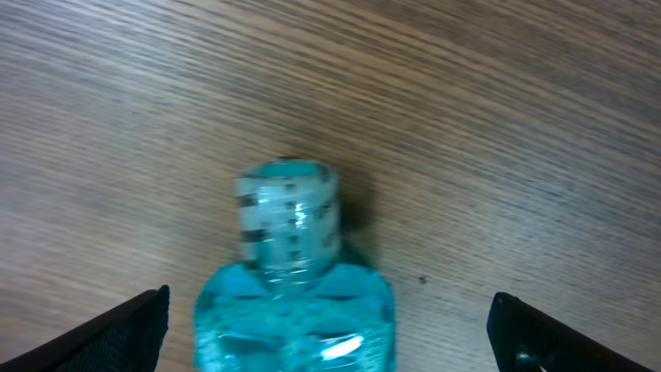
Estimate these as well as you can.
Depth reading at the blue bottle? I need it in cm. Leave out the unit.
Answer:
10.3
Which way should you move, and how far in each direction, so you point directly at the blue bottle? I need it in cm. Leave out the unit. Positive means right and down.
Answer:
-1.0, +0.7
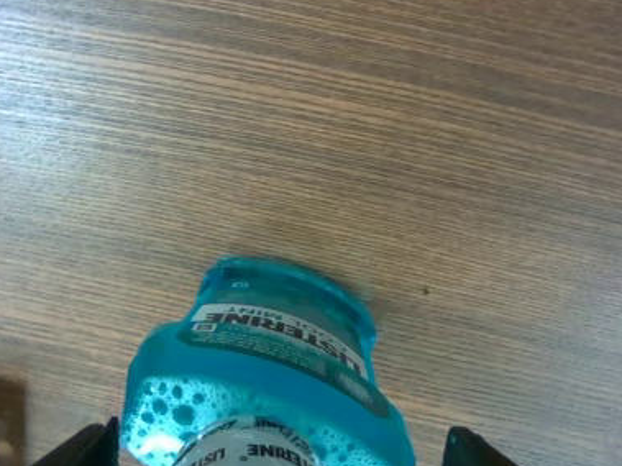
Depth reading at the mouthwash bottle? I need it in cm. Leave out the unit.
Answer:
11.5
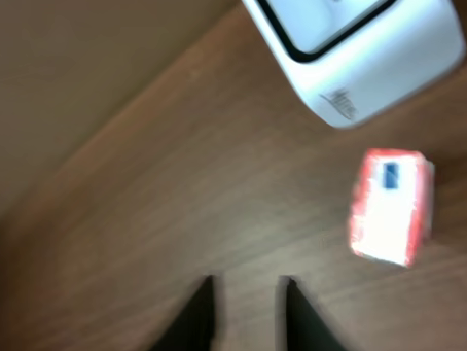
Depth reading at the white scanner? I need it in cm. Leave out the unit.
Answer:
17.9
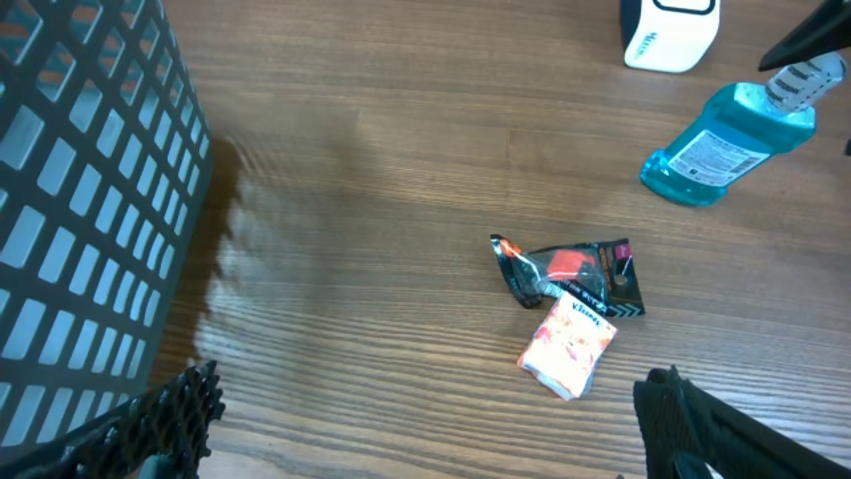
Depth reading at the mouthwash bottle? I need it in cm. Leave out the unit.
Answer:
33.1
